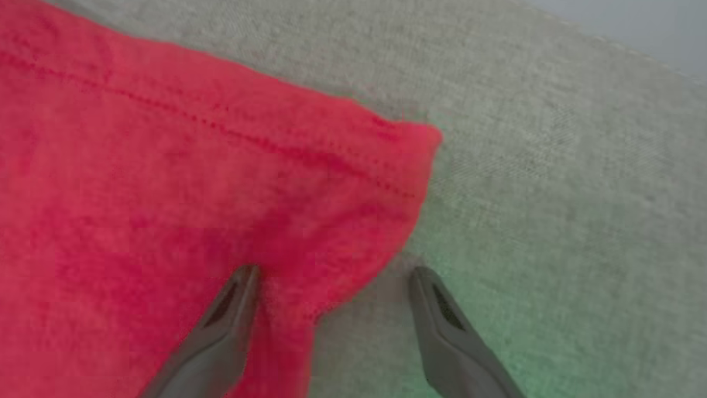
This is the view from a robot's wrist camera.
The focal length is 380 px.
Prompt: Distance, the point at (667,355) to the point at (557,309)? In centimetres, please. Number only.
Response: 4

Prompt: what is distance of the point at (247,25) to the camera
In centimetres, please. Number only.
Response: 12

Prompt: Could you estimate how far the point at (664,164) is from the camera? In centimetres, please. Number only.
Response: 13

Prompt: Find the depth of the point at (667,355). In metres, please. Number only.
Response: 0.12

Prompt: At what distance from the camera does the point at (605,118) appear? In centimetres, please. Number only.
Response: 13

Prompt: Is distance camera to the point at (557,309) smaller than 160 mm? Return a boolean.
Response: True

